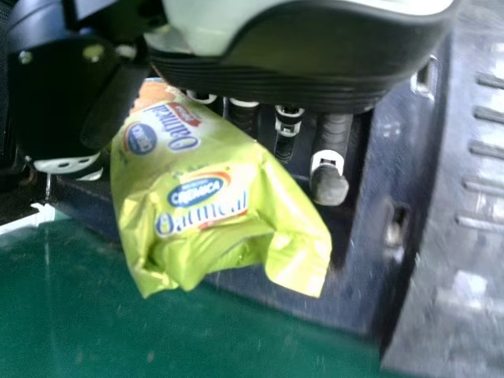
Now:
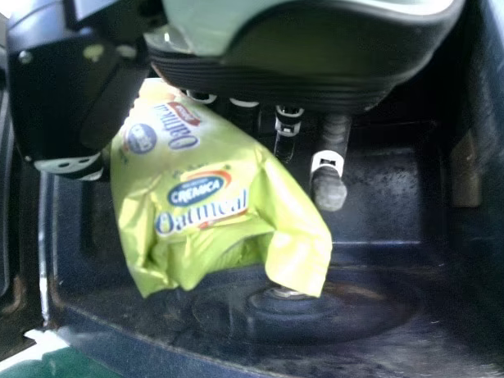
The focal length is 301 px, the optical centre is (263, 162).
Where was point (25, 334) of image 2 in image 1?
[31, 205]
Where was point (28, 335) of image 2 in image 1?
[33, 206]
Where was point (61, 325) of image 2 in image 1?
[60, 199]
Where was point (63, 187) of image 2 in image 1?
hidden
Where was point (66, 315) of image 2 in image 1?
[64, 191]
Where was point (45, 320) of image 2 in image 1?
[47, 195]
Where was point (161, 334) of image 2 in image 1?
hidden
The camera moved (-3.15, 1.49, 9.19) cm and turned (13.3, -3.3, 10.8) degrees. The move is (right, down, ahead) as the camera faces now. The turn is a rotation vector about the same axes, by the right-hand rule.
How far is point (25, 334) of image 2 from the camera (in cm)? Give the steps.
Match in image 1: (31, 205)
Lens distortion: too large to triangulate
Depth by eye ≈ 15.9 cm
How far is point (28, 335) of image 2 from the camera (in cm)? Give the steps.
Match in image 1: (33, 206)
Lens distortion: too large to triangulate
Depth by eye ≈ 16.1 cm
